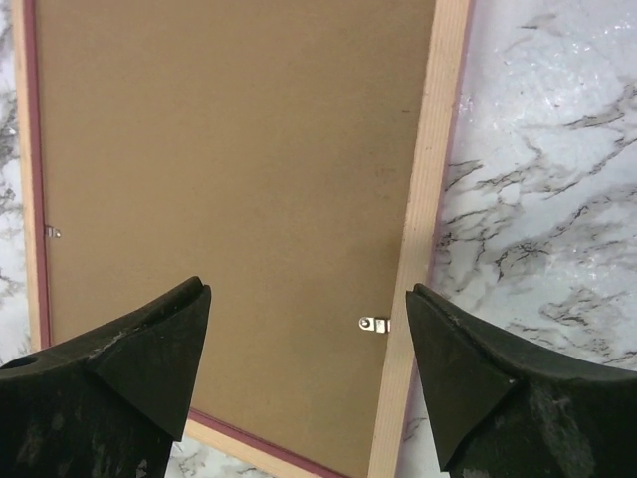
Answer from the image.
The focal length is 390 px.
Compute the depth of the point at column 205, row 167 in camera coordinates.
Roughly 25.3 centimeters.
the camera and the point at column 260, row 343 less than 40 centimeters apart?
yep
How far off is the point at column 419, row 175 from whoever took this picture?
It's roughly 19.0 centimeters from the lens.
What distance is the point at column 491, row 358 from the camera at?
Its depth is about 7.7 centimeters.
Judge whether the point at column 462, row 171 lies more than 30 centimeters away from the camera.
nope
